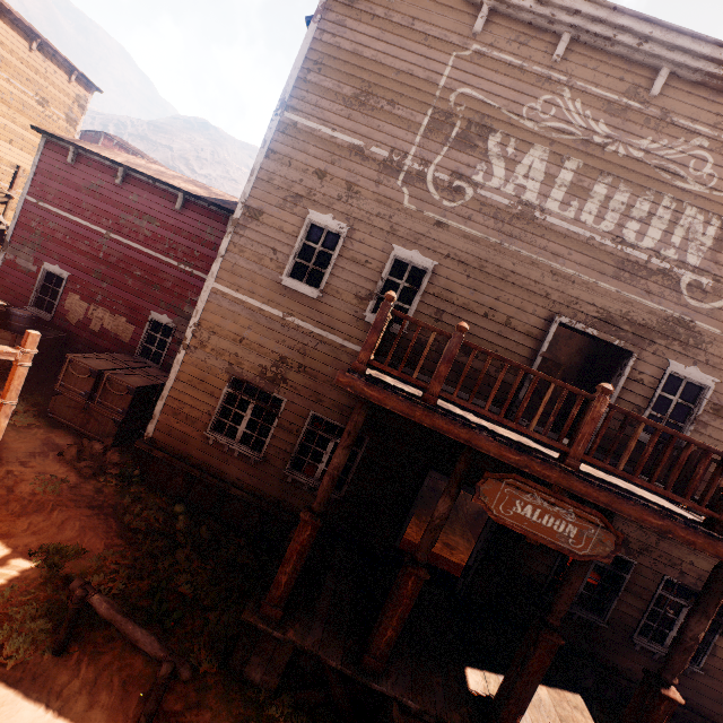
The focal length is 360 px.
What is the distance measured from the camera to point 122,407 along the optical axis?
9.38 m

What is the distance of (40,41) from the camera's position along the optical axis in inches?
586

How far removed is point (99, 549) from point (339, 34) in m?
11.2

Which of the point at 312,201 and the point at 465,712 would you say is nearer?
the point at 465,712

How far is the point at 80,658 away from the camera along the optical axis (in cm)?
474

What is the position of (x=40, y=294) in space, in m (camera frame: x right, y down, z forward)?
(-10.51, -2.20, 11.82)

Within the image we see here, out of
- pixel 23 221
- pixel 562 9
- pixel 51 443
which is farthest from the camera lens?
pixel 23 221

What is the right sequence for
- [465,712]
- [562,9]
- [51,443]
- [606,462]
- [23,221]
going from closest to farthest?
[606,462] < [465,712] < [562,9] < [51,443] < [23,221]

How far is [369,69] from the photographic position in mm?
7629

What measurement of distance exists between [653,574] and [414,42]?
12.1m

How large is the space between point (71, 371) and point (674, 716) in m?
15.9

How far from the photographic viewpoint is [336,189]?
25.5ft

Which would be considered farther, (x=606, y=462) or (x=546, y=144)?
(x=546, y=144)

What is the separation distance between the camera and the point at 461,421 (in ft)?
14.6

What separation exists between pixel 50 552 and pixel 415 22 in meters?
12.0

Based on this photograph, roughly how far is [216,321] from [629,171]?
914 cm

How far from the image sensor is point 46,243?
11.6m

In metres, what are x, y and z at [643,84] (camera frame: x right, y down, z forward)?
(5.56, -5.47, 7.13)

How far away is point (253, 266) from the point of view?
802cm

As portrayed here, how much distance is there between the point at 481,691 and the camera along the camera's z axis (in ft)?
18.6

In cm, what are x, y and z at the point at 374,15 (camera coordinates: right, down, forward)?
(27, -728, 760)

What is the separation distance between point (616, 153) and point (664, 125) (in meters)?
1.00

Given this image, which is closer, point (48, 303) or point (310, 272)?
point (310, 272)
